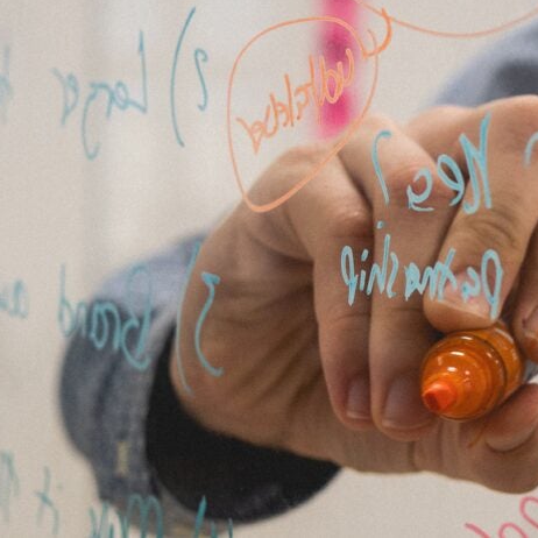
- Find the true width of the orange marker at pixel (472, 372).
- 0.7 in
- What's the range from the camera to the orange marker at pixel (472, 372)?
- 14.2 in
